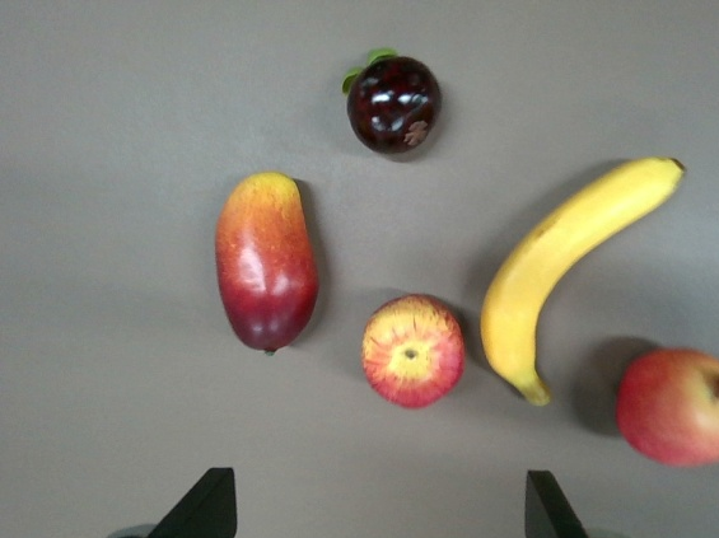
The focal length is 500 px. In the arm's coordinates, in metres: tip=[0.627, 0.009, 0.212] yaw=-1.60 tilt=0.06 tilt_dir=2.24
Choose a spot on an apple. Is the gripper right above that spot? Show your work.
Apple: pixel (412, 350)
Spot straight below the gripper: (407, 377)
Gap right in the image: about 0.004 m
Gap up in the image: about 0.018 m
Image right, in the arm's axes = (cos(yaw), sin(yaw)) = (cos(-1.60), sin(-1.60)) = (-0.029, -1.000)
Image up, in the arm's axes = (-sin(yaw), cos(yaw)) = (1.000, -0.029)
Move = gap right * image right + gap up * image up = 0.004 * (-0.029, -1.000) + 0.018 * (1.000, -0.029) = (0.018, -0.005) m
Goal = tip + move = (0.627, 0.009) + (0.018, -0.005) = (0.645, 0.004) m
Length of the move = sqrt(0.018^2 + (-0.005)^2) = 0.019 m
Lined up (within 0.02 m)? 0.019 < 0.02, so yes
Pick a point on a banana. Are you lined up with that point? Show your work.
Banana: pixel (566, 265)
Spot straight below the gripper: (407, 377)
Gap right in the image: about 0.106 m
Gap up in the image: about 0.069 m
Image right, in the arm's axes = (cos(yaw), sin(yaw)) = (cos(-1.60), sin(-1.60)) = (-0.029, -1.000)
Image up, in the arm's axes = (-sin(yaw), cos(yaw)) = (1.000, -0.029)
Move = gap right * image right + gap up * image up = 0.106 * (-0.029, -1.000) + 0.069 * (1.000, -0.029) = (0.066, -0.108) m
Goal = tip + move = (0.627, 0.009) + (0.066, -0.108) = (0.693, -0.099) m
Length of the move = sqrt(0.066^2 + (-0.108)^2) = 0.127 m
Lined up (within 0.02 m)? 0.127 >= 0.02, so no
